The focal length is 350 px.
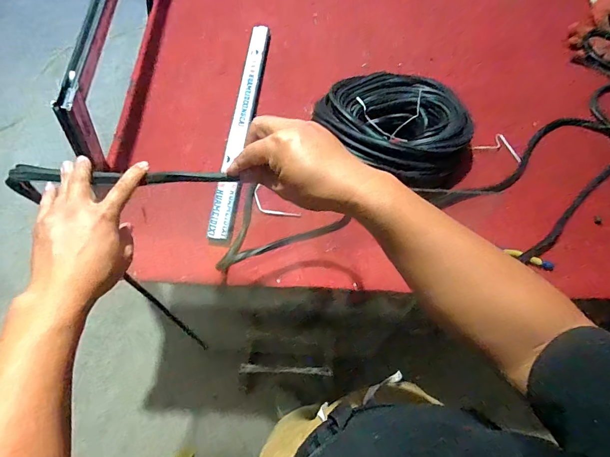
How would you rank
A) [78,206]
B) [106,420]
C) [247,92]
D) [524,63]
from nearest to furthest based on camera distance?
[78,206]
[247,92]
[524,63]
[106,420]

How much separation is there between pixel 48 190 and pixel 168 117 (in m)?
0.577

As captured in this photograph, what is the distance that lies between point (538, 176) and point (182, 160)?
1192 mm

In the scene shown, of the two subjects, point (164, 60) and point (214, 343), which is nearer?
point (164, 60)

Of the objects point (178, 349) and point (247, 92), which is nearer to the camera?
point (247, 92)

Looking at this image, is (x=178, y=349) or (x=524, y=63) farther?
(x=178, y=349)

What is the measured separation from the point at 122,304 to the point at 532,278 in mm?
1627

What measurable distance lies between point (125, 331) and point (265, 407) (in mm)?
698

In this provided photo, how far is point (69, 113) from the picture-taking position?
25.47 inches

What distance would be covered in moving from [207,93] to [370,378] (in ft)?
3.839

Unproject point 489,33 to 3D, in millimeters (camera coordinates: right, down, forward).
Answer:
(652, -688, 1232)

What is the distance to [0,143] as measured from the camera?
6.757 feet

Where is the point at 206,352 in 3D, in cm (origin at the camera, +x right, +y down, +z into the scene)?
(-42.7, 54.0, 151.9)

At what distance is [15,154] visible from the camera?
2.105 metres

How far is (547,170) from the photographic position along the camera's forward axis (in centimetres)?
120.3

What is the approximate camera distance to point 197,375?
1505 millimetres

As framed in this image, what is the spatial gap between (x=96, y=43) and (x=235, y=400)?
4.400ft

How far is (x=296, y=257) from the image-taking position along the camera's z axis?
2.601 feet

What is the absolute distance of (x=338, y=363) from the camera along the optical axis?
1421mm

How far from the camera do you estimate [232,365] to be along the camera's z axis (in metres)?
1.496

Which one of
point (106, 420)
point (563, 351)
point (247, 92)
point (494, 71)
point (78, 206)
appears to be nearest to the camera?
point (563, 351)

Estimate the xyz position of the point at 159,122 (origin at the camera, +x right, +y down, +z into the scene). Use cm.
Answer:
(-39.8, -29.0, 95.5)

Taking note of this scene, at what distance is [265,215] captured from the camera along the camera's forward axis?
32.02 inches
